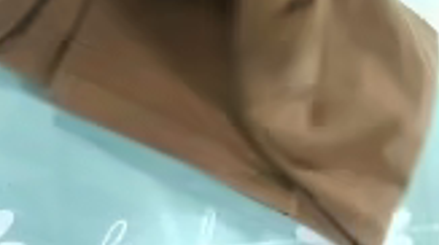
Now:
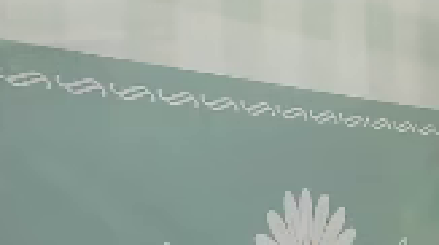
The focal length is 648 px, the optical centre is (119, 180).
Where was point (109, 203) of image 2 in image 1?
[153, 173]
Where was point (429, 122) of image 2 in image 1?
out of view
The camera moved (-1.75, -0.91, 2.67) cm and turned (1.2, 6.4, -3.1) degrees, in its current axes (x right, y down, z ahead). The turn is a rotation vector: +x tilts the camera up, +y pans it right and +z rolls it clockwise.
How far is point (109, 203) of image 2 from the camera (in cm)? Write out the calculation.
In image 1: (153, 173)
Lens distortion: small
Without the rotation = (153, 173) rotated by (-1.2, -6.4, 3.1) degrees = (81, 186)
Parallax in x = 81 - 109 = -28 px
Pixels from centre = 81 - 119 = -38 px
Depth = (focal length * move right - pixels from centre * move ahead) / parallax = (648 * (-1.75) - (-38) * 2.67) / (-28) = (-1134 - (-101.46)) / (-28) = -1032.54 / (-28) = 36.9 cm
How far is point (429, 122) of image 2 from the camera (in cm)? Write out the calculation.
In image 1: out of view, so can't triangulate
Estimated depth ≈ 56.6 cm
